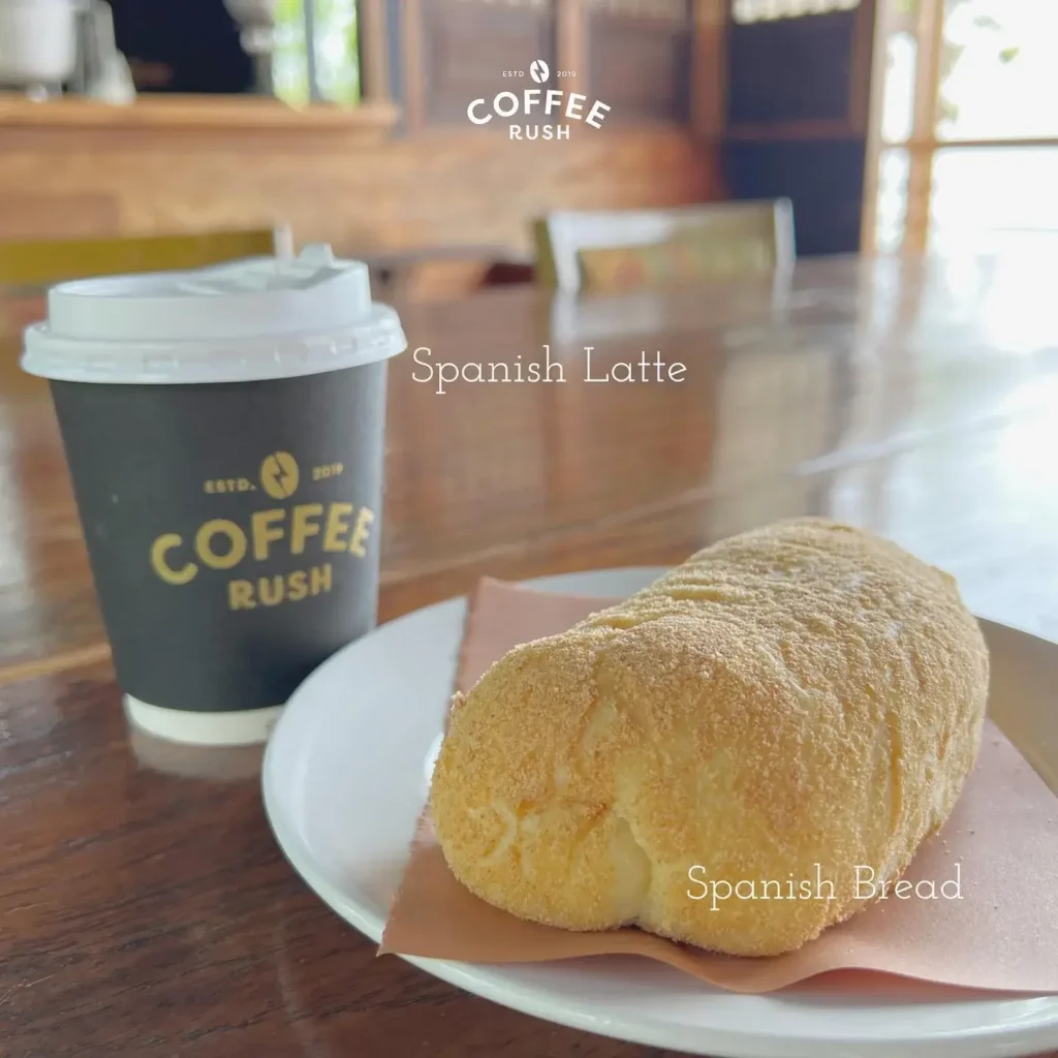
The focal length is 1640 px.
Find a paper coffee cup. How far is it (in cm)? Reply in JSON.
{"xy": [225, 475], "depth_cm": 38.6}
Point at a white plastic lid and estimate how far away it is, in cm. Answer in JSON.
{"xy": [216, 324], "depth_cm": 37.6}
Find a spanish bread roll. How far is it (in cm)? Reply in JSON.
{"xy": [722, 747], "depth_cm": 31.4}
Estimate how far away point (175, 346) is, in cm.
37.4
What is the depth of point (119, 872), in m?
0.352
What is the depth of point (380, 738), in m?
0.386
